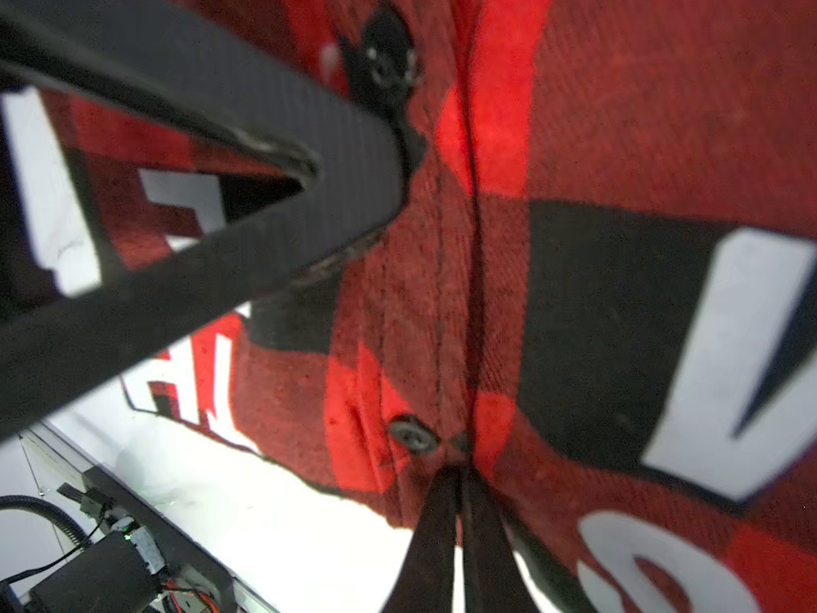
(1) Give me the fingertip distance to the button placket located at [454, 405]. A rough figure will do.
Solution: 3 cm
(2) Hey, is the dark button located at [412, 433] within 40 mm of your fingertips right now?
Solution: yes
